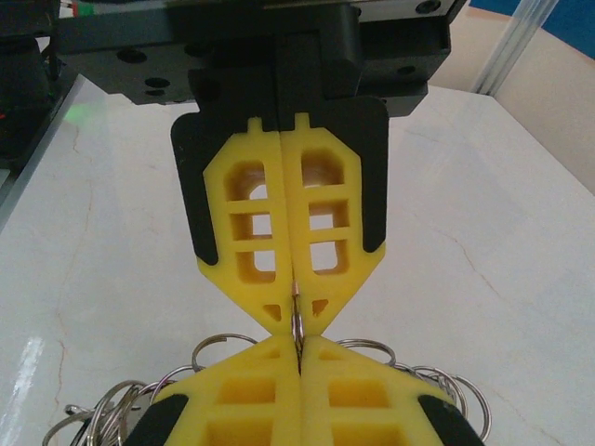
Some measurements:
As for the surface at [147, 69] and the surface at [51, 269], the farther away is the surface at [51, 269].
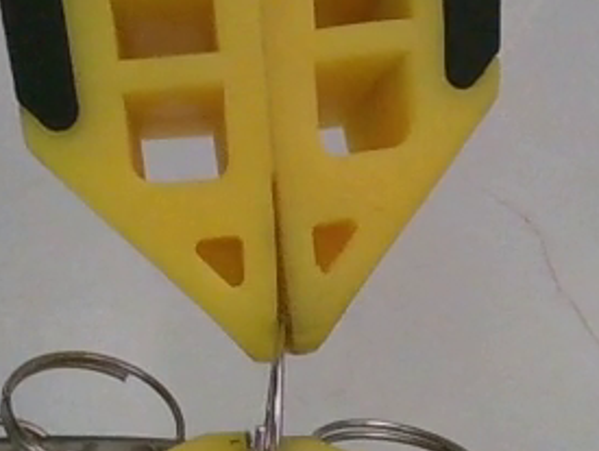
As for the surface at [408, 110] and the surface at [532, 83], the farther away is the surface at [532, 83].
